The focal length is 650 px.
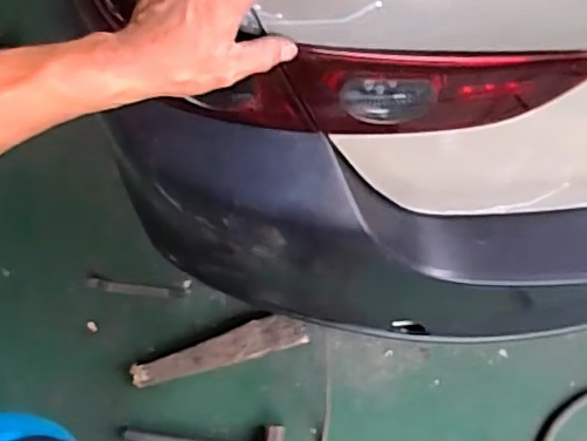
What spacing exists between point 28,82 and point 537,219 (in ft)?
1.852

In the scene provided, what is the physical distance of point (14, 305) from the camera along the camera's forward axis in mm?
1484

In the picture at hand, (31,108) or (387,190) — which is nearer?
(31,108)

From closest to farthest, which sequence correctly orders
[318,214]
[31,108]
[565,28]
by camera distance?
[31,108] < [565,28] < [318,214]

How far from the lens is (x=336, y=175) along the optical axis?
63.0 cm

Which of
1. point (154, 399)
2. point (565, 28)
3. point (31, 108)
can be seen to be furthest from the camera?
point (154, 399)

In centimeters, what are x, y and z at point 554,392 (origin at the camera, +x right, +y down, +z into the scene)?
(53.1, 34.9, 134.8)

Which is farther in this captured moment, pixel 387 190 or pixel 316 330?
pixel 316 330

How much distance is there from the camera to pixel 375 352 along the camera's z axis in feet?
4.531

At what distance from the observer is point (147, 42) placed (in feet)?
1.519

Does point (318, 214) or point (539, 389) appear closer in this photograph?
point (318, 214)

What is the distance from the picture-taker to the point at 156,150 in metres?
0.675

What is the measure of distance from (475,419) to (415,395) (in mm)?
126

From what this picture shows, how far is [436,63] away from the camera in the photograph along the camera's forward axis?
529 mm

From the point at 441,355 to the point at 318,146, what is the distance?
0.889 meters

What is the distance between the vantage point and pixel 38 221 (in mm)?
1546

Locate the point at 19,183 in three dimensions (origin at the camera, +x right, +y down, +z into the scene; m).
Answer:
(-0.664, -0.089, 1.561)

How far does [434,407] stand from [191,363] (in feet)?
1.668

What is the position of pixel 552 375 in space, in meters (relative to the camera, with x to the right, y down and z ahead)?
(0.530, 0.318, 1.358)

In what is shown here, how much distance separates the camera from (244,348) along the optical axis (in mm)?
1371

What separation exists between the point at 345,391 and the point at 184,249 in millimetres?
606

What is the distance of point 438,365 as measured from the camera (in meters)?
1.378

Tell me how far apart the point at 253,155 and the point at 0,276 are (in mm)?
1106
